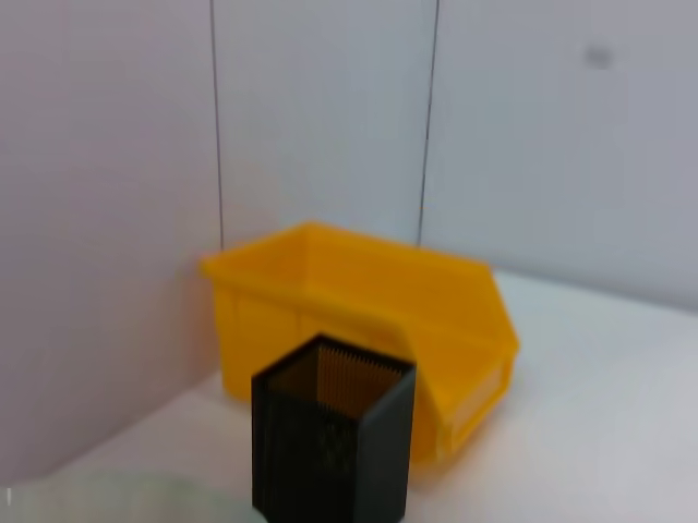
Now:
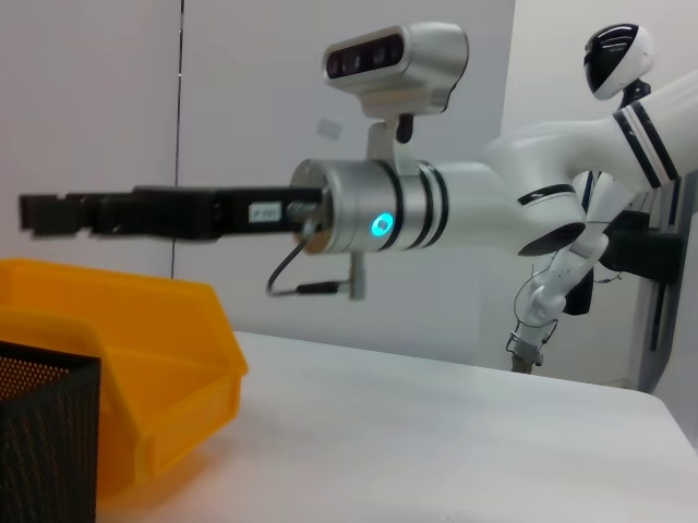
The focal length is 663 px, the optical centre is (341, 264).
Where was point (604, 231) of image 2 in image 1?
out of view
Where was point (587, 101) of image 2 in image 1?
out of view
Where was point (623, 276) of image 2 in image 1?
out of view
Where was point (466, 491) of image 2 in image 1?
out of view
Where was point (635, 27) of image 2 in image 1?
out of view
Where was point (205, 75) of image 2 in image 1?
out of view
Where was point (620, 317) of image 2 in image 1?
out of view
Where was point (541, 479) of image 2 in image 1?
out of view
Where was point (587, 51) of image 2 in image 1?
out of view
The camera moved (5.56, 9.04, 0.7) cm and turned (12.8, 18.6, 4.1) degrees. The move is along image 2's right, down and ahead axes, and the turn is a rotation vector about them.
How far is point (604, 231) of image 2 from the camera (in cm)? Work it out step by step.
Match in image 1: out of view, so can't triangulate
Depth ≈ 185.8 cm
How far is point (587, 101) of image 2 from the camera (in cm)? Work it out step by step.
Match in image 1: out of view, so can't triangulate
Depth ≈ 232.0 cm
